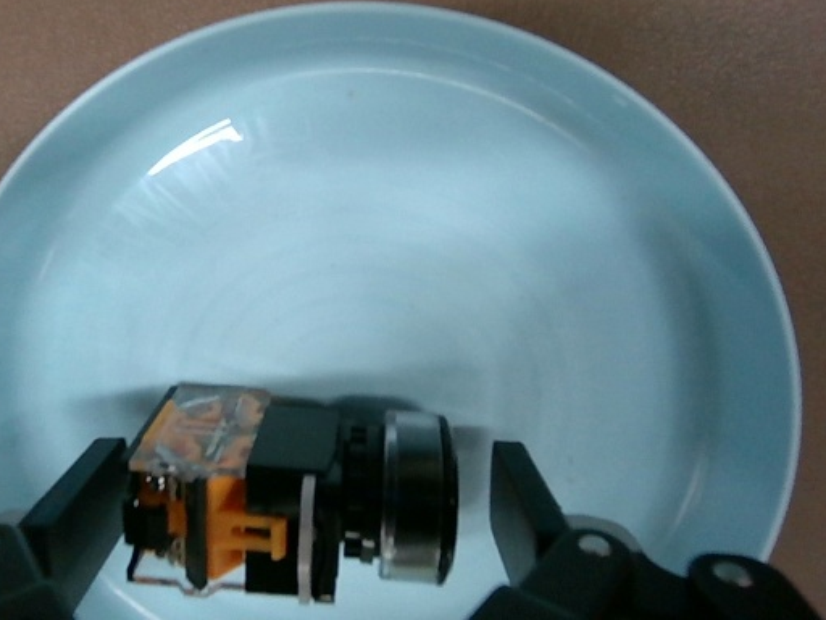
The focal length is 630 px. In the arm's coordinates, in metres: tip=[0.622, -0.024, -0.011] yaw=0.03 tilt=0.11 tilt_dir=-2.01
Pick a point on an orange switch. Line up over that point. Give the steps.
Orange switch: pixel (287, 501)
Where the gripper would land: (309, 476)
Offset right in the image ≈ 0.001 m
Offset up in the image ≈ 0.019 m (measured in the arm's xy plane; from this camera angle, the point appears below the landing spot)
Image right, in the arm's axes = (cos(yaw), sin(yaw)) = (cos(0.03), sin(0.03)) = (1.000, 0.030)
Image up, in the arm's axes = (-sin(yaw), cos(yaw)) = (-0.030, 1.000)
Move = offset right × image right + offset up × image up = 0.001 × (1.000, 0.030) + 0.019 × (-0.030, 1.000) = (0.000, 0.019) m
Target = tip + move = (0.622, -0.024) + (0.000, 0.019) = (0.622, -0.005) m
Length of the move = √(0.000² + 0.019²) = 0.019 m
Lined up before the move (within 0.02 m)? 0.019 < 0.02, so yes
